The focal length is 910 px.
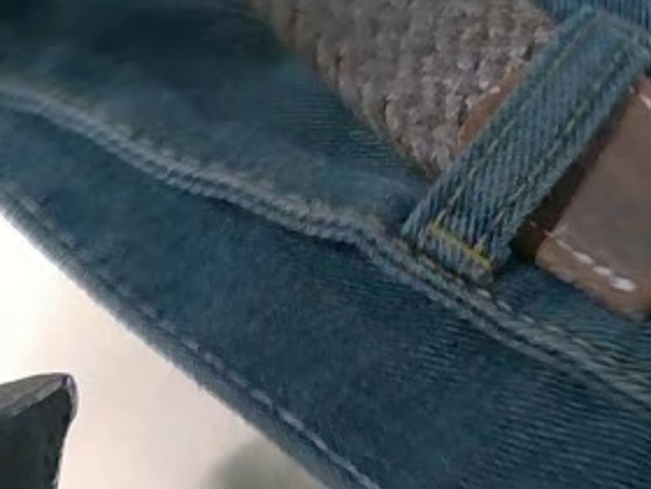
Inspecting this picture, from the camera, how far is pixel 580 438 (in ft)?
0.360

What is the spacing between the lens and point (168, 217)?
0.444ft

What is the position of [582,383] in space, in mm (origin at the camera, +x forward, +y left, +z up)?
(112, -32, -17)

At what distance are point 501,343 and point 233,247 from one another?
4.0cm

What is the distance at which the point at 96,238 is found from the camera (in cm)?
13.7

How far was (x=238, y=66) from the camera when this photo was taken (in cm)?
14.5

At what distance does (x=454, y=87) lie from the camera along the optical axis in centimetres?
13.0

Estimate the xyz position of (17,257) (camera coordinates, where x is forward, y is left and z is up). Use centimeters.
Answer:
(14.0, 4.7, -0.2)

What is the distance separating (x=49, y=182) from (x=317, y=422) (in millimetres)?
60

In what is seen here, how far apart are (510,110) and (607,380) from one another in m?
0.039

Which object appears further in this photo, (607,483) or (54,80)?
(54,80)

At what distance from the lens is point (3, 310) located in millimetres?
135

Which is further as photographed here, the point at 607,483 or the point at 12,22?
the point at 12,22

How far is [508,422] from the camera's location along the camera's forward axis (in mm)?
113

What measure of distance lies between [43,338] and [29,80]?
4.6 centimetres

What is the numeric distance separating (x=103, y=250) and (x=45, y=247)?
0.010 metres

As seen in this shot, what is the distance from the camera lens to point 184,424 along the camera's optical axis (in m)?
0.119

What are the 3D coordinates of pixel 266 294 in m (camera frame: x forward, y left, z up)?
(0.126, 0.008, -0.007)

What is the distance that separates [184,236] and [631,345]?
0.063 meters

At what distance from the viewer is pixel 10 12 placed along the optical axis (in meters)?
0.156
